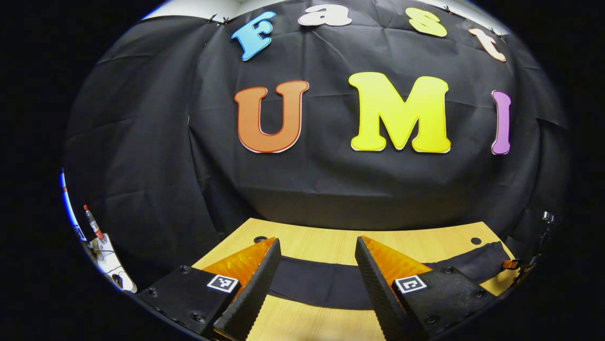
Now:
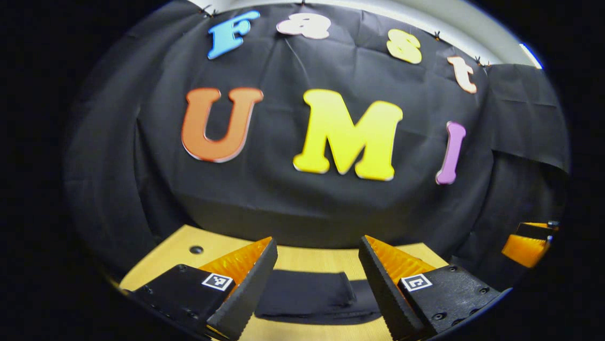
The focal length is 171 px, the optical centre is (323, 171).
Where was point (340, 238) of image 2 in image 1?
[405, 217]
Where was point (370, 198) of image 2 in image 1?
[432, 174]
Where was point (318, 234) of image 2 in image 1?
[383, 215]
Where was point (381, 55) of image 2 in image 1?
[409, 33]
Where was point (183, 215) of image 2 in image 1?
[248, 208]
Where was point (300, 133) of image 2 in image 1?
[353, 115]
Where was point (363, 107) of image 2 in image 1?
[409, 83]
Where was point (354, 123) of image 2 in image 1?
[404, 100]
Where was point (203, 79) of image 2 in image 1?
[245, 80]
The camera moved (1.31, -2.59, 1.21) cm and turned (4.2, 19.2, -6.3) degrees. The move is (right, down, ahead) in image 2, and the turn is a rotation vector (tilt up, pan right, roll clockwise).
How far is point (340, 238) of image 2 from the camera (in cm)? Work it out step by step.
Same point in image 1: (405, 217)
Lens distortion: too large to triangulate
Estimated depth ~ 60.4 cm
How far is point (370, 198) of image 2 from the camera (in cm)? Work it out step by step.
Same point in image 1: (432, 174)
Lens distortion: too large to triangulate
Estimated depth ~ 57.7 cm
